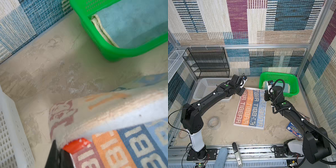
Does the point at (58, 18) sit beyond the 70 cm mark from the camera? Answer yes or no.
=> no
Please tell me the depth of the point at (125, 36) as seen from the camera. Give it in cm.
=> 28.1
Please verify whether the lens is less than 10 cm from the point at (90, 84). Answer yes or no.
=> no
